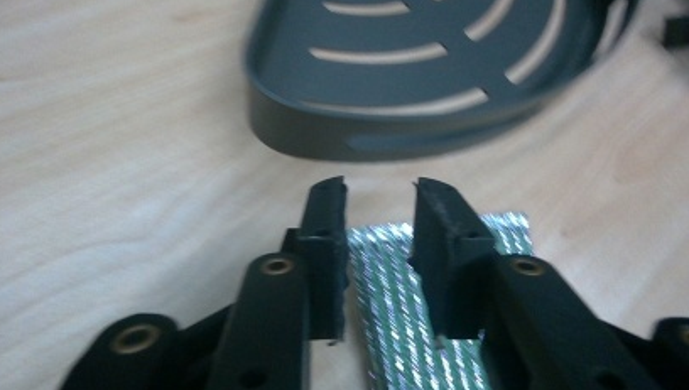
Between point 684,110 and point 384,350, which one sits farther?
point 684,110

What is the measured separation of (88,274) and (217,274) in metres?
0.051

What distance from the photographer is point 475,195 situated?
19.5 cm

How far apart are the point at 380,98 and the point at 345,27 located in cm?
5.5

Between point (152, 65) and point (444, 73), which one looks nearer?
point (152, 65)

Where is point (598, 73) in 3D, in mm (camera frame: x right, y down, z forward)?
(177, -85, 252)

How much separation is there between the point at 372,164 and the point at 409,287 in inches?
2.66

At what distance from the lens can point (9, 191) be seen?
15.6cm

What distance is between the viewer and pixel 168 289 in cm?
15.1

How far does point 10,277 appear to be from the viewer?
0.143m

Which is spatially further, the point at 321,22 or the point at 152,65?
the point at 321,22

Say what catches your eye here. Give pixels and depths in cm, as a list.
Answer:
- tray (428, 88): 21.8 cm

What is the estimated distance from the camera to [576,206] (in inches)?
7.99

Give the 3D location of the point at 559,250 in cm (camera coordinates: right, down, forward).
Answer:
(11.2, 2.9, 18.9)

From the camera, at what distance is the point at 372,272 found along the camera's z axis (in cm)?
15.6

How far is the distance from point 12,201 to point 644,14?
1.417 ft

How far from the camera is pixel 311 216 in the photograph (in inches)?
3.35

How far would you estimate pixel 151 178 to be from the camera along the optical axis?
0.169 m
